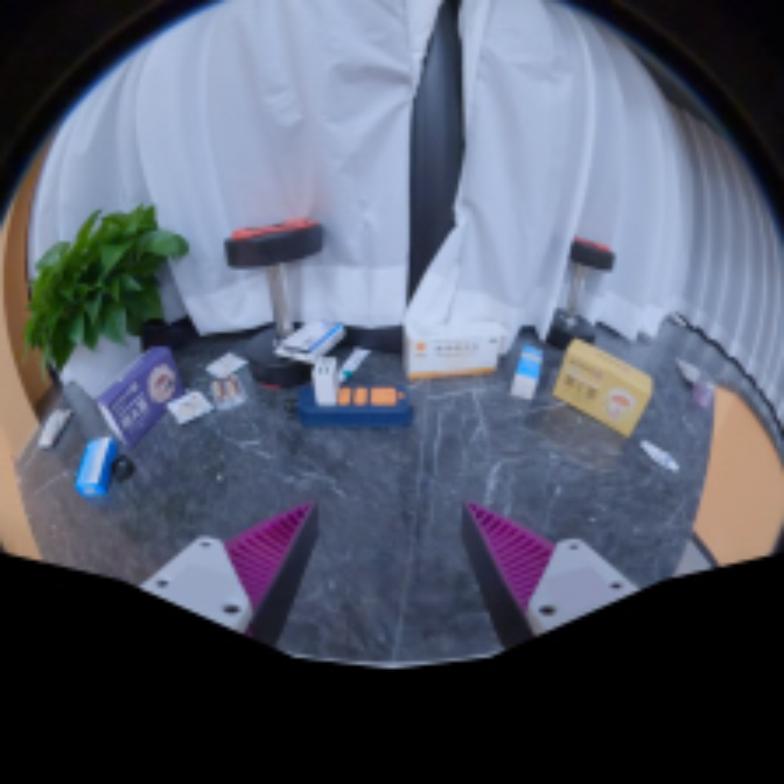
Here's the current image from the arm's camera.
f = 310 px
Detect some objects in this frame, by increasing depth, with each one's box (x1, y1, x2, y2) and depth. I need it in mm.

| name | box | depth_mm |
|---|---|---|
| black red dumbbell | [224, 217, 322, 388] | 367 |
| blue power strip | [298, 385, 413, 427] | 433 |
| yellow box | [553, 340, 654, 438] | 436 |
| blue white small box | [511, 346, 542, 399] | 483 |
| blue white small box | [276, 322, 346, 364] | 489 |
| white orange box | [402, 326, 504, 382] | 520 |
| white small tube | [340, 350, 371, 382] | 579 |
| black red dumbbell | [546, 238, 616, 350] | 653 |

